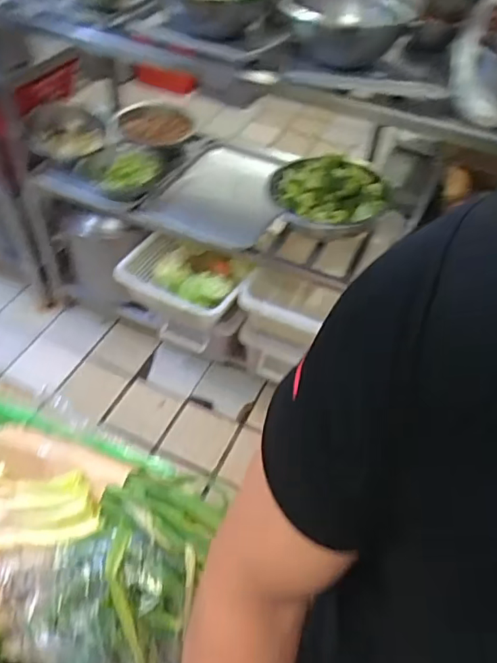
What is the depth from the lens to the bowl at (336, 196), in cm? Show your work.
Edges: (273, 175), (387, 206)
Actual size across the view ≈ 29.7 cm
Size in the image = sqrt((387 - 273)^2 + (206 - 175)^2) = 118 px
Focal length ≈ 530 px
Distance from the camera = focal length * actual size / size in the image = 530 * 29.7 / 118 = 133.4 cm
